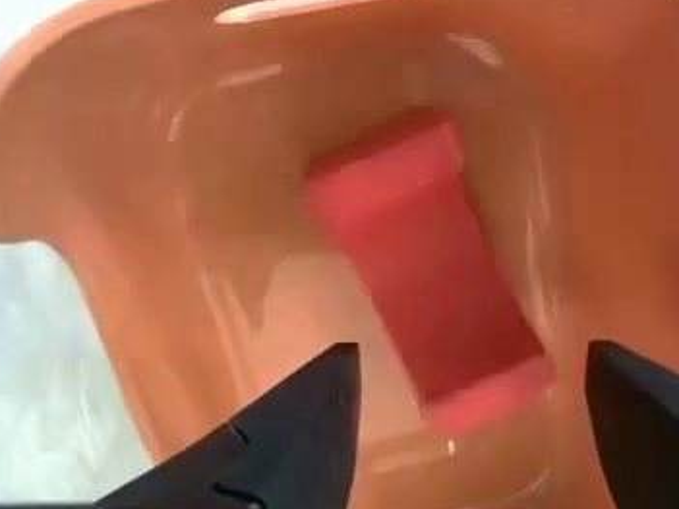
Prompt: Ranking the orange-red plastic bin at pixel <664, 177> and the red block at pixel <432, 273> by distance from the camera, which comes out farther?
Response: The red block.

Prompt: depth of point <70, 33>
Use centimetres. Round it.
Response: 8 centimetres.

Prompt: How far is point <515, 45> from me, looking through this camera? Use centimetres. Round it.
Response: 14 centimetres.

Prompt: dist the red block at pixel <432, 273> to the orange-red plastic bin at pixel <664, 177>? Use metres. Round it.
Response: 0.05 metres.

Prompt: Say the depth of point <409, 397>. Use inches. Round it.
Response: 7 inches.

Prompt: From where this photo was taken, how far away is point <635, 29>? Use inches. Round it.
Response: 4 inches.

